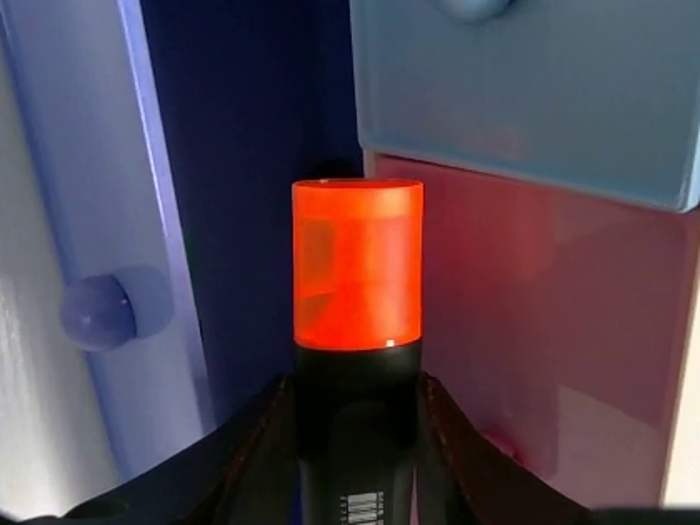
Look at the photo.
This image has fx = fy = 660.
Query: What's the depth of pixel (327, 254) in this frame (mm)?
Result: 127
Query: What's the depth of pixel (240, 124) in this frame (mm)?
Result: 223
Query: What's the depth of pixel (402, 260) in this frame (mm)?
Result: 130
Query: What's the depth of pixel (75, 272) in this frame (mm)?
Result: 186
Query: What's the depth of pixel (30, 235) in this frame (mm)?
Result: 188
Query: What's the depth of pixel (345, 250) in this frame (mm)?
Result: 126
